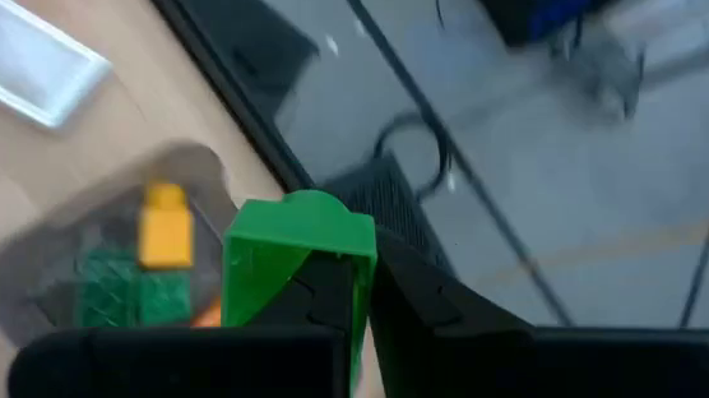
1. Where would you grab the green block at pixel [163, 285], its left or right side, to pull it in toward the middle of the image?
right
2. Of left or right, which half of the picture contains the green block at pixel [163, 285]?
left
